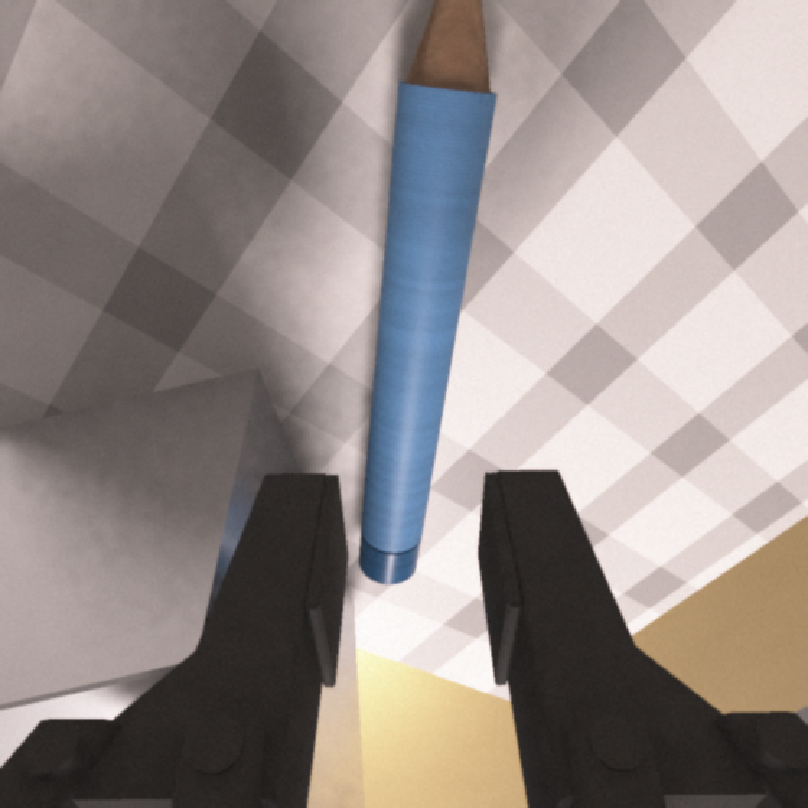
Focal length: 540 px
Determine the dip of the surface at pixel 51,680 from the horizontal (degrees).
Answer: 90
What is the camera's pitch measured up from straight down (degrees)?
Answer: 34
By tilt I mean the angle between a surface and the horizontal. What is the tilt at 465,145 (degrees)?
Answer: 18
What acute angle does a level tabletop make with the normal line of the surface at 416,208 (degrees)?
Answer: 59
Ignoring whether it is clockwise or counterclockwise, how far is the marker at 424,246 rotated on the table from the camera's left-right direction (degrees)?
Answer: 84
